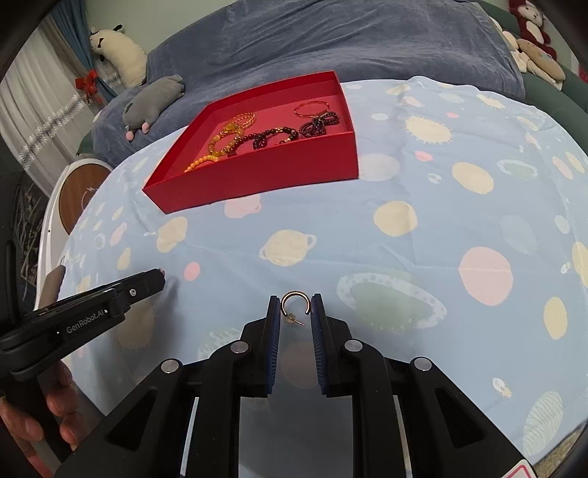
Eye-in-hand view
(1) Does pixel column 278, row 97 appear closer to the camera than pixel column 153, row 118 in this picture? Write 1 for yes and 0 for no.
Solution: 1
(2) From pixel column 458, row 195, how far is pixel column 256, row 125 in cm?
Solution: 30.3 centimetres
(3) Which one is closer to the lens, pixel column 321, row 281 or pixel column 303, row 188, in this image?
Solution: pixel column 321, row 281
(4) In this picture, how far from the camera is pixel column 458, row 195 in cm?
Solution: 15.8 centimetres
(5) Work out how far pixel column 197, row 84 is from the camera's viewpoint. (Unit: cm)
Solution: 101.6 centimetres
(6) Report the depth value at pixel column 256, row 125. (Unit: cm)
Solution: 32.5 centimetres
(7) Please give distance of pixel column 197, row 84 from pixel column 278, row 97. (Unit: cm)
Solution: 113.6 centimetres
